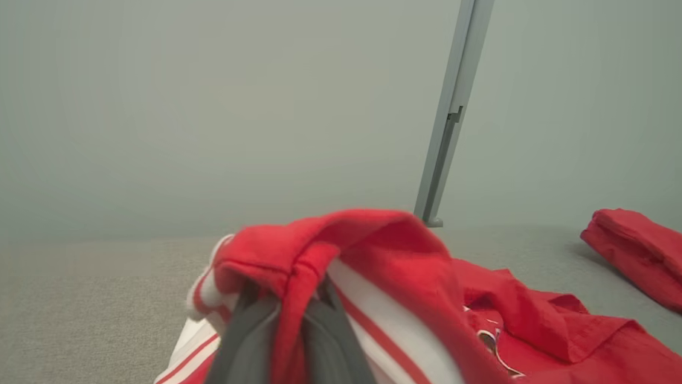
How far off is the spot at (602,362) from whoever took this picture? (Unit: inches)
11.6 inches.
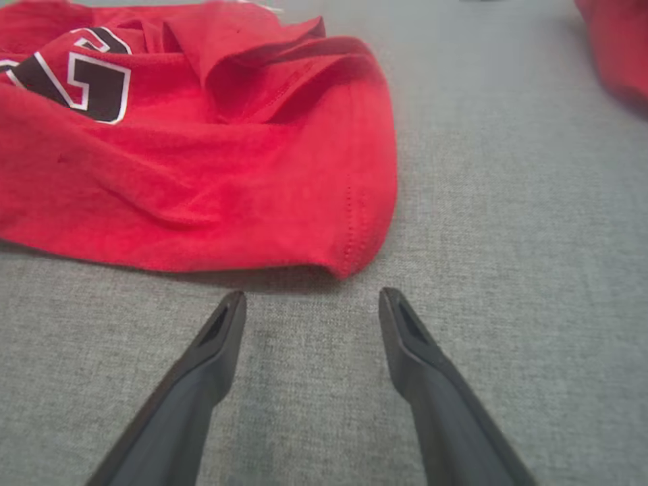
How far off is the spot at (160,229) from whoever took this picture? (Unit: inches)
5.5 inches.
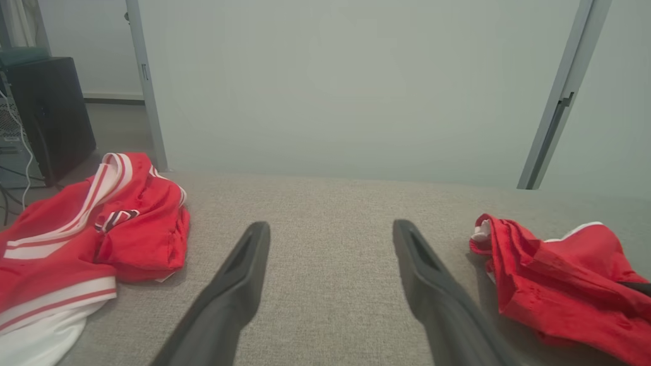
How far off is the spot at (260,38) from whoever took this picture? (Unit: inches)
27.6 inches.
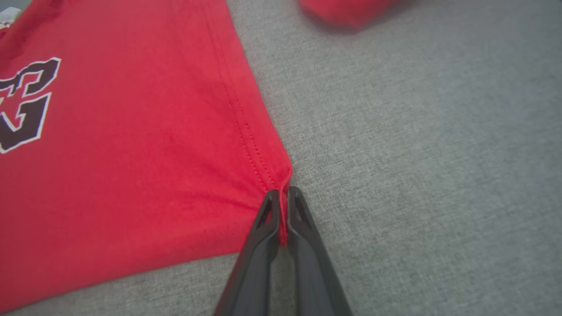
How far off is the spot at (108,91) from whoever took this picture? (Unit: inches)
5.3 inches.
